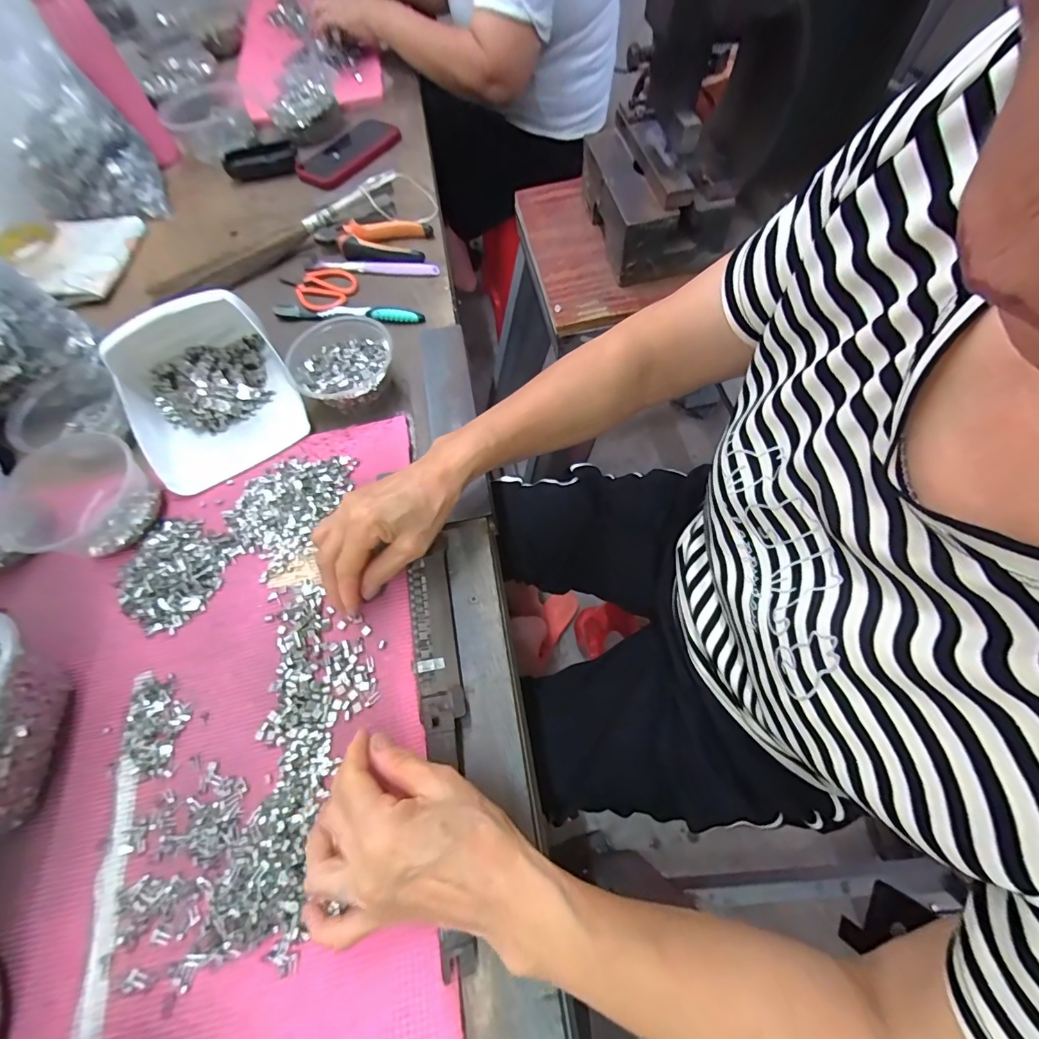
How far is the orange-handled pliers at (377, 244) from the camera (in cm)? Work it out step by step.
Edges: (336, 238), (432, 238)
Actual size across the line of sight ≈ 12.6 cm
Size in pixels = 432 - 336 = 96 px
Focal length ≈ 450 px
Distance = focal length * actual size / size in pixels = 450 * 12.6 / 96 = 59.1 cm
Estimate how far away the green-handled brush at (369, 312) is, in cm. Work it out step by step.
Edges: (273, 311), (425, 316)
Actual size across the line of sight ≈ 18.1 cm
Size in pixels = sqrt((425 - 273)^2 + (316 - 311)^2) = 152 px
Distance = focal length * actual size / size in pixels = 450 * 18.1 / 152 = 53.6 cm
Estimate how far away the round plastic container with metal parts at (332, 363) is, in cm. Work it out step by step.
Edges: (285, 362), (392, 362)
Actual size across the line of sight ≈ 11.2 cm
Size in pixels = 392 - 285 = 107 px
Distance = focal length * actual size / size in pixels = 450 * 11.2 / 107 = 47.1 cm
